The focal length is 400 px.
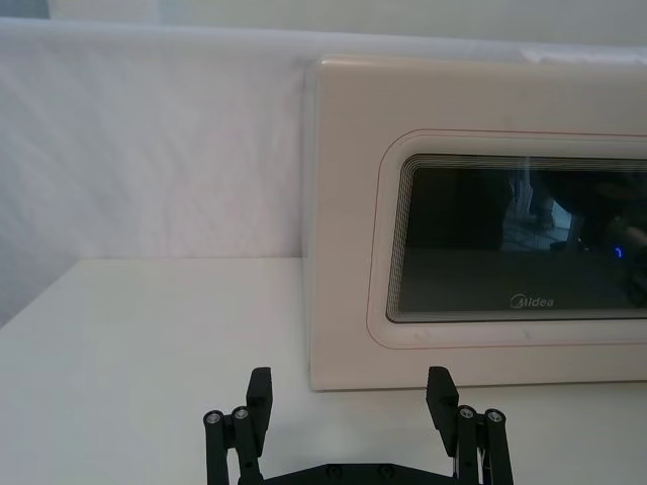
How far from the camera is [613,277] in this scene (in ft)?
0.988

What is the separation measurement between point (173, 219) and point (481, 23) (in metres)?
0.534

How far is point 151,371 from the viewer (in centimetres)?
35.2

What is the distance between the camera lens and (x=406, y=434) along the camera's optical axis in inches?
11.42

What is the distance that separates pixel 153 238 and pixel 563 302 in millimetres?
494

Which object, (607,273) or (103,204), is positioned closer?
(607,273)

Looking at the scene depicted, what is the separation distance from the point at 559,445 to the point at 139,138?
0.533 metres

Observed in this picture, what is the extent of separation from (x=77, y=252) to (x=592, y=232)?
0.598 m

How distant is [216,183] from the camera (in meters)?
0.535

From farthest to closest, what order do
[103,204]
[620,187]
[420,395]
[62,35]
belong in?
[103,204], [62,35], [420,395], [620,187]

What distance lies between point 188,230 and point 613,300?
0.487 metres

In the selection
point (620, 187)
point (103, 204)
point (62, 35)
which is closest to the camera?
point (620, 187)

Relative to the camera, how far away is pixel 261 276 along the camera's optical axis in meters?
0.525

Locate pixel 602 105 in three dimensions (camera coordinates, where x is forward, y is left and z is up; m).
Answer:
(0.240, -0.166, 0.083)

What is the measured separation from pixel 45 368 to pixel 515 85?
0.427 meters

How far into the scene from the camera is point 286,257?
0.587 meters

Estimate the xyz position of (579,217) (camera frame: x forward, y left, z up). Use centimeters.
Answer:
(27.8, -17.7, 1.7)

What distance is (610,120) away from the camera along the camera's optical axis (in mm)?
245

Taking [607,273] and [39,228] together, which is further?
[39,228]

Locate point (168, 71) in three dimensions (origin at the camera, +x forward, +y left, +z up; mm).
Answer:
(470, 188, 203)

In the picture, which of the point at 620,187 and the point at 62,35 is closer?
the point at 620,187

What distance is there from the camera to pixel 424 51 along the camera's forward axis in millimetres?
495

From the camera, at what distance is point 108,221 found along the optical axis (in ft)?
1.767
